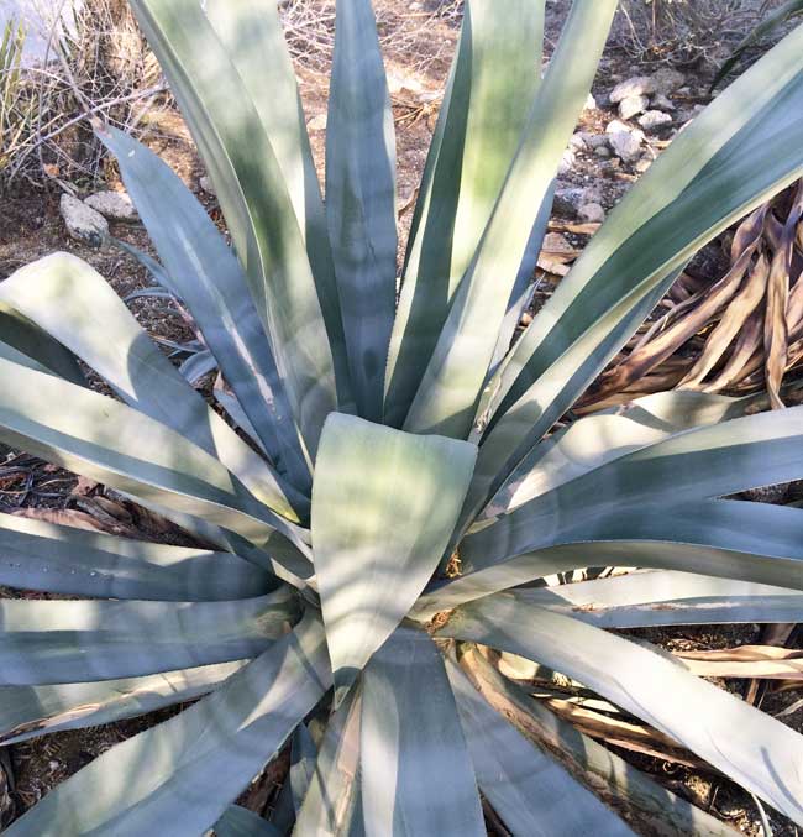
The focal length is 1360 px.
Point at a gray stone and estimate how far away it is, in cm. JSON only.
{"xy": [83, 221], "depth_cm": 301.9}
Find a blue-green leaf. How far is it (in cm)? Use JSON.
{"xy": [192, 753], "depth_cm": 159.1}
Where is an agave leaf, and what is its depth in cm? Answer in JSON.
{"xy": [214, 296], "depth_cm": 194.4}
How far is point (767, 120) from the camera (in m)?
1.608
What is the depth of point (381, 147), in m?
1.886
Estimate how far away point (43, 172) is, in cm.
313.2
